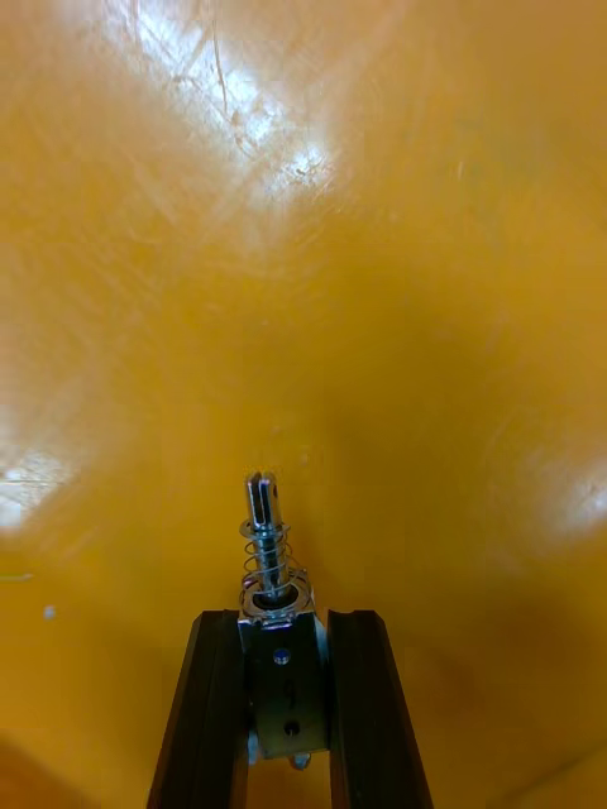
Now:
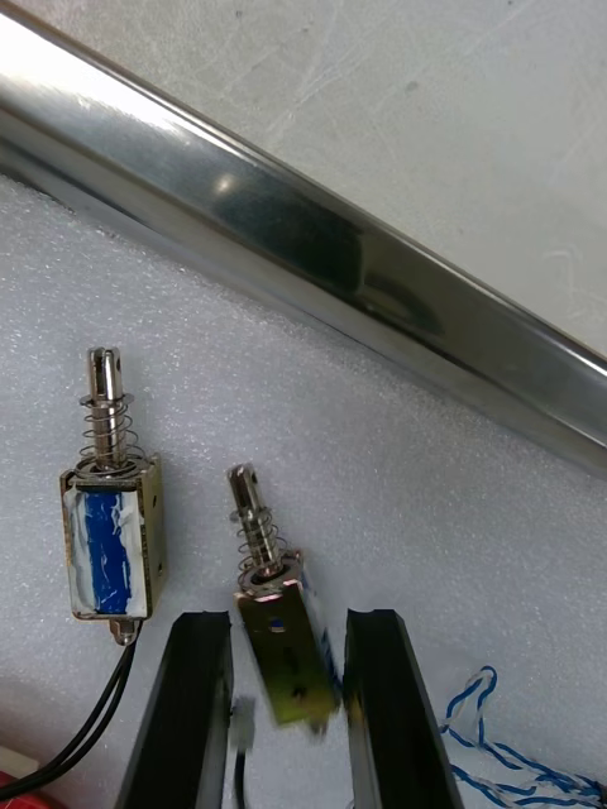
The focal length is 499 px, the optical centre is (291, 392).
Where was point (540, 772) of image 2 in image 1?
out of view
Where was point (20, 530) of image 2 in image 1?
out of view
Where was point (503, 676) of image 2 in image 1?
out of view
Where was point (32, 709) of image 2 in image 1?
out of view
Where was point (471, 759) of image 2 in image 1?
out of view
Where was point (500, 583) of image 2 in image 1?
out of view
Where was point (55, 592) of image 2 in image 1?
out of view
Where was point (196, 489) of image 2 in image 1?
out of view
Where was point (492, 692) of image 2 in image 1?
out of view
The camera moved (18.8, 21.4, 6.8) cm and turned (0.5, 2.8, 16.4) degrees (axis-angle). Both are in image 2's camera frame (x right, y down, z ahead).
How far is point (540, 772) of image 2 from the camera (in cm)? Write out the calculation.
In image 1: out of view, so can't triangulate
Depth by eye ~ 13.1 cm
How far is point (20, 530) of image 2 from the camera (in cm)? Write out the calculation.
In image 1: out of view, so can't triangulate
Depth by eye ~ 10.6 cm
